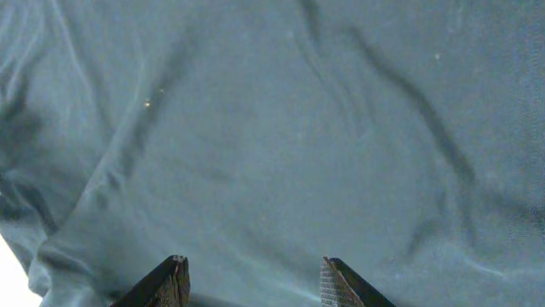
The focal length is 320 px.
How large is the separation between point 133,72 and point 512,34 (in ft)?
0.913

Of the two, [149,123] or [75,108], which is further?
[75,108]

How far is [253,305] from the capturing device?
0.899 feet

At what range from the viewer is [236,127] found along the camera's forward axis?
252 mm

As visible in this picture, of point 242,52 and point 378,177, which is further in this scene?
point 242,52

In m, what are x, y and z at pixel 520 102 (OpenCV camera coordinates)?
(0.136, -0.028, 0.181)

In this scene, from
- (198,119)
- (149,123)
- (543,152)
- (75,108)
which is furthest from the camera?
(75,108)

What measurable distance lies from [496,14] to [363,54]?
2.77 inches

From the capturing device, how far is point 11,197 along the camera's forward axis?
403 millimetres

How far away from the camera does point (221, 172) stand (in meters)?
0.265

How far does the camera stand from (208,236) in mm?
281

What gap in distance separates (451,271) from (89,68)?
0.351 metres

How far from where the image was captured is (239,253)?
27.1 centimetres

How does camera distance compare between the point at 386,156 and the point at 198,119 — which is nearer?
the point at 386,156

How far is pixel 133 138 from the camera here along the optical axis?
298 millimetres

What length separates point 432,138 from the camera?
200 millimetres

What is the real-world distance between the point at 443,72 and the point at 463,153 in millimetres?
49

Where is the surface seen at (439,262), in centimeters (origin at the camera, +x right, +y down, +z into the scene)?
(10.8, 7.0, 21.1)

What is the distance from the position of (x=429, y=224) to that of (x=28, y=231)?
0.467 meters

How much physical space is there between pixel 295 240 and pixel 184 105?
5.67 inches

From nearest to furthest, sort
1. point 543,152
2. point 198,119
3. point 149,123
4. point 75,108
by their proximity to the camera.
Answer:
1. point 543,152
2. point 198,119
3. point 149,123
4. point 75,108

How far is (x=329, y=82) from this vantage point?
21.9 cm

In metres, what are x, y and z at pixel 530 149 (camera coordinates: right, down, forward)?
(0.142, -0.002, 0.183)
